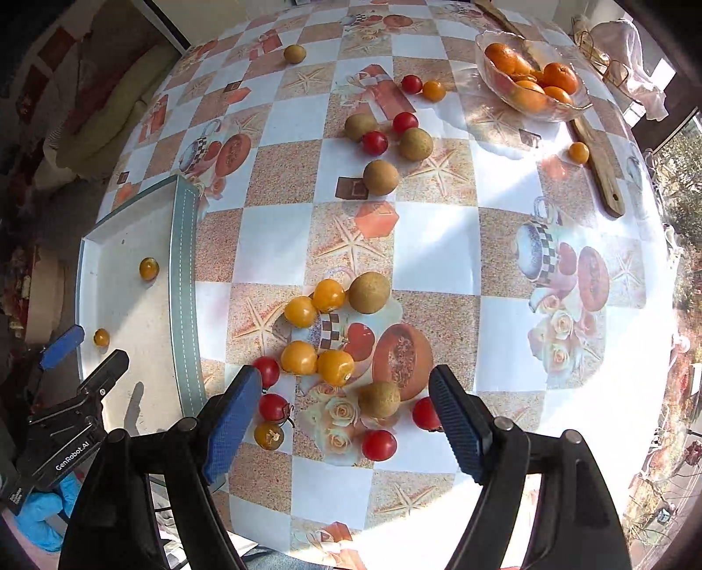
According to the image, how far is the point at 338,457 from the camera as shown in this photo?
176 millimetres

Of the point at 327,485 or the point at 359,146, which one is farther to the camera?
the point at 359,146

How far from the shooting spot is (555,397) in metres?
0.15

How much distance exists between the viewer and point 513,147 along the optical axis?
172mm

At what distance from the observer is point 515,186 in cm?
16.9

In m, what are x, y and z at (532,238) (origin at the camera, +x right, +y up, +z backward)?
(0.141, 0.046, -0.163)

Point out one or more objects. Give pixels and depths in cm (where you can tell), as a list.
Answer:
- brown round fruit (378, 399): 15.5 cm
- wooden stick (597, 158)

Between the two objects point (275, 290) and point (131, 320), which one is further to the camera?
point (131, 320)

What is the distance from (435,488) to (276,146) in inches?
12.48

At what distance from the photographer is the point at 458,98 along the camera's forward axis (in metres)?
0.18

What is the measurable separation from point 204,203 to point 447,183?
21.8cm

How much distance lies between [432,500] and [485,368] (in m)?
0.11

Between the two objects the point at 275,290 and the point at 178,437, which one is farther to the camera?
the point at 275,290

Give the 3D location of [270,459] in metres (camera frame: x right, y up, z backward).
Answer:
(-0.060, -0.130, -0.186)

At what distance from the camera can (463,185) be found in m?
0.18

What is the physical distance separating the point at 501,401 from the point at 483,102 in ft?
0.86

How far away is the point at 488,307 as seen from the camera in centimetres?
16.7

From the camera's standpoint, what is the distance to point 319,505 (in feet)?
0.57
